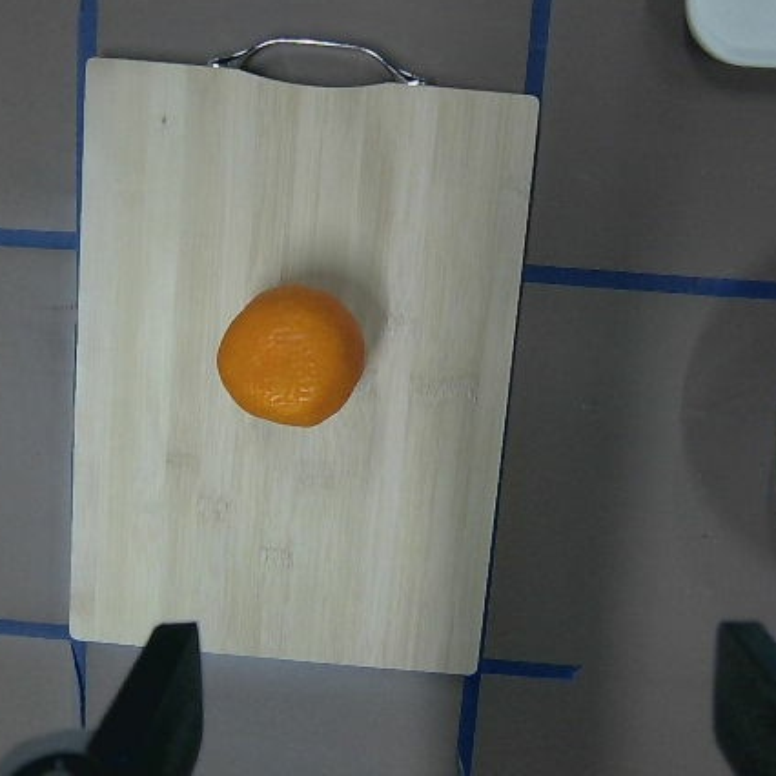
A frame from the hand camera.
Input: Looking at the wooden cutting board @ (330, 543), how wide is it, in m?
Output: 0.240 metres
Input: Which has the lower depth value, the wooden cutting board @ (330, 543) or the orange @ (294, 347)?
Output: the orange
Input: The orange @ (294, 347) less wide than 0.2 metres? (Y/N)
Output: Y
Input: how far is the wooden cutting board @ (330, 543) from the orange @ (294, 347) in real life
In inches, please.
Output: That's roughly 5.6 inches.
